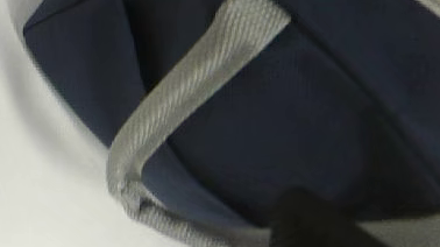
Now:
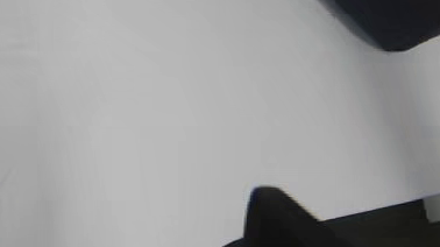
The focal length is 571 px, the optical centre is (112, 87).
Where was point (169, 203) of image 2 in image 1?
out of view
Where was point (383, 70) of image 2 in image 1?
out of view
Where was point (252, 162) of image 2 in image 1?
out of view
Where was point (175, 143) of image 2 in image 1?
out of view
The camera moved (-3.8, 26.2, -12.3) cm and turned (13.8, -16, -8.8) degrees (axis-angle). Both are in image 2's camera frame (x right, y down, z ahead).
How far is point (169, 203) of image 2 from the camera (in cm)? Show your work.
Match in image 1: out of view, so can't triangulate
Depth by eye ~ 39.2 cm
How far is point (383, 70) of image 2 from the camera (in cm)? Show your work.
Match in image 1: out of view, so can't triangulate
Depth by eye ~ 43.7 cm
